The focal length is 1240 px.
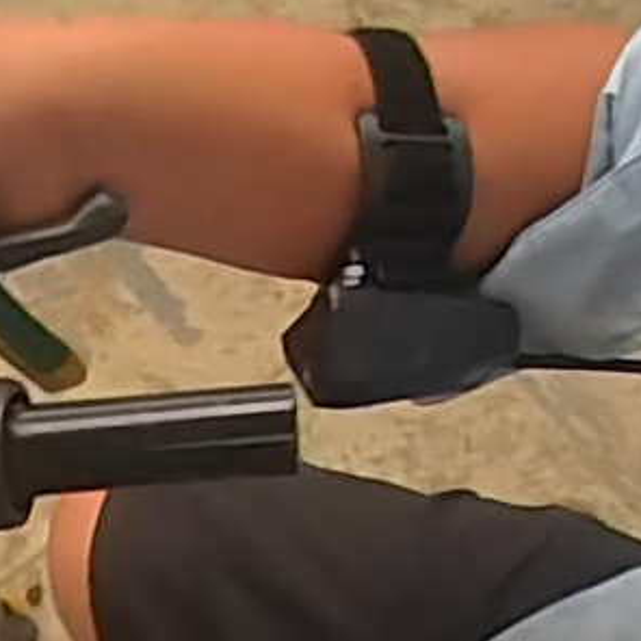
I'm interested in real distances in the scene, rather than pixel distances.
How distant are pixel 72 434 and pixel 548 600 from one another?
1.115 feet

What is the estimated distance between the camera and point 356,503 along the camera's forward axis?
2.018ft

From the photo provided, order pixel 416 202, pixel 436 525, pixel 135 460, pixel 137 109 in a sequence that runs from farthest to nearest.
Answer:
pixel 436 525
pixel 416 202
pixel 137 109
pixel 135 460

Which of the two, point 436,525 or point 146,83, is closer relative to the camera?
point 146,83

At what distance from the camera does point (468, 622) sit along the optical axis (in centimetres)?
57.0

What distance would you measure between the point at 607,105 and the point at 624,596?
0.270 meters

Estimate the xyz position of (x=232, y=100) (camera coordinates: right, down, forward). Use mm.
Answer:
(-25, -63, 351)

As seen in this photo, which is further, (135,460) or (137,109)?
(137,109)

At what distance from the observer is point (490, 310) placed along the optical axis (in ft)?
1.275

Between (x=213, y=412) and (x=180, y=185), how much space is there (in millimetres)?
87

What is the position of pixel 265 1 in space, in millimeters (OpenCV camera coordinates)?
(-76, -435, 1664)

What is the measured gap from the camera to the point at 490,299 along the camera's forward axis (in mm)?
397

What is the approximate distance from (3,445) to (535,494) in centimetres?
95.6

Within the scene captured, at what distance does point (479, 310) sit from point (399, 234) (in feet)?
0.113

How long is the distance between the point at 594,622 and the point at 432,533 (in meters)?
0.085

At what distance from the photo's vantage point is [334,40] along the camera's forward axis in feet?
1.248

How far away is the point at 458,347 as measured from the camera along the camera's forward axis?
1.256 ft

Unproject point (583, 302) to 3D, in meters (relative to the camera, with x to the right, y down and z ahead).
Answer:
(0.083, -0.006, 0.396)

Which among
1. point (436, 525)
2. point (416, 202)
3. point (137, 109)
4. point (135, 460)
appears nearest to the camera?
point (135, 460)

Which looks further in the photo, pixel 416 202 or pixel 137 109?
pixel 416 202

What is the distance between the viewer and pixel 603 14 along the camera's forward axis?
1596 mm

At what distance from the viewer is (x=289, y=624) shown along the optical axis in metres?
0.571

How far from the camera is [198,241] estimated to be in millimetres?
380
